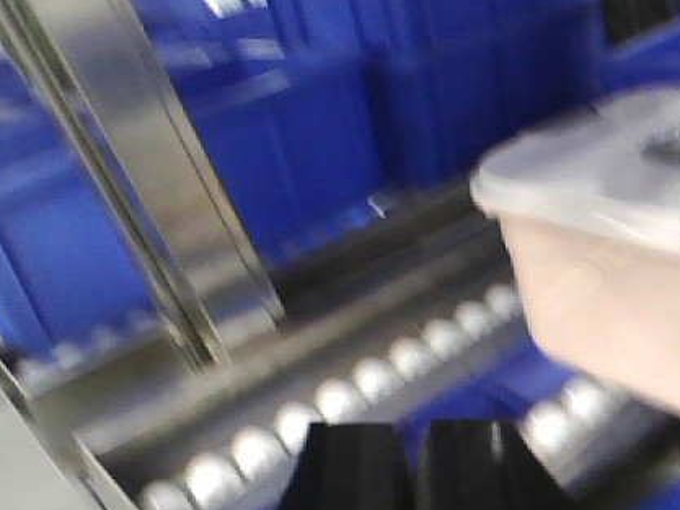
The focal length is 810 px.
the point at <41, 424> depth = 750 millimeters
3D dist the point at <41, 424> to the point at <418, 67> = 500 millimeters
lens-to-point at <333, 54> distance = 881 millimeters
spatial distance the point at <573, 59> to the point at <105, 118> = 647 millimeters
sensor-to-point at <105, 118> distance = 534 millimeters
range to the point at <320, 339> = 655 millimeters
